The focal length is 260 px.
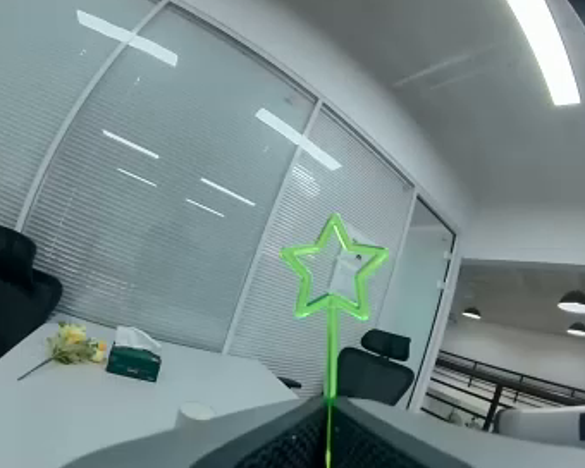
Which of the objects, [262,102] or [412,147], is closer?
[262,102]

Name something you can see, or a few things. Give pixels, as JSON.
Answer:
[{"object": "star", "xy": [332, 269]}, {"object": "cup", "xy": [197, 417]}]

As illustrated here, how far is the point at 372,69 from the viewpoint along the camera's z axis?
6.367ft

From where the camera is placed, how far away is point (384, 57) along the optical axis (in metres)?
2.02

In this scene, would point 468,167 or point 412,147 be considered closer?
point 412,147

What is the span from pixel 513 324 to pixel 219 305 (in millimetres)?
6511

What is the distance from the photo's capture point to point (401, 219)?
199.7 centimetres

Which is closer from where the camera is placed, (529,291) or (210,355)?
(210,355)

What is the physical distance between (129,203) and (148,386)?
0.79 meters

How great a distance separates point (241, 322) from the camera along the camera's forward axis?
1309 mm

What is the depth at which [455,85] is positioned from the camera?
191.8 centimetres

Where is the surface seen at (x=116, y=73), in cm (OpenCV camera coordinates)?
(-84.3, -78.4, 106.4)

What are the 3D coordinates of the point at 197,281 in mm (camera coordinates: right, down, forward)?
(-464, 219, 1217)

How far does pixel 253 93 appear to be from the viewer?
1.41 metres

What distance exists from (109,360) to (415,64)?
8.852 ft

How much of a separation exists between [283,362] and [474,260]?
2314mm

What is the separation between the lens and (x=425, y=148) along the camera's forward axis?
224.6 cm

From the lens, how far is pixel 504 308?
439.3 cm
